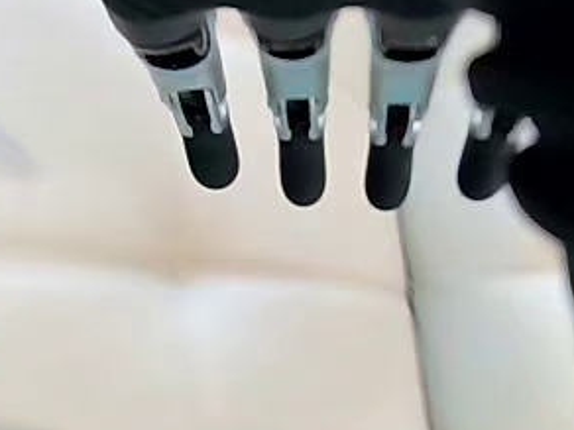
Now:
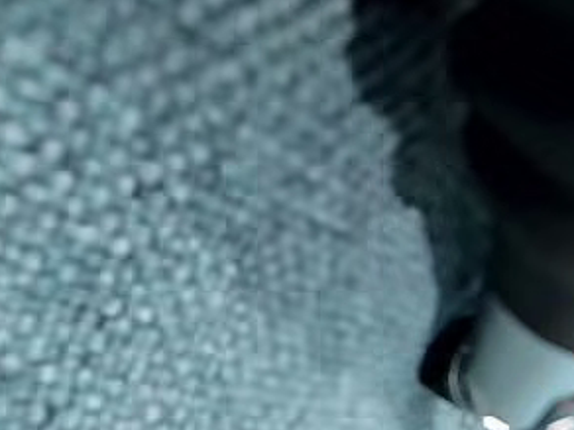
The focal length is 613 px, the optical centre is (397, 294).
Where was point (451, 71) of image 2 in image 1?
moved
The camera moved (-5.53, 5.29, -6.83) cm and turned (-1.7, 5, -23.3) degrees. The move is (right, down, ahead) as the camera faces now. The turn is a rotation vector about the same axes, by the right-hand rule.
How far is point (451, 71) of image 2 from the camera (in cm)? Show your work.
Match in image 1: it moved, so can't triangulate
Depth by eye ≈ 7.1 cm
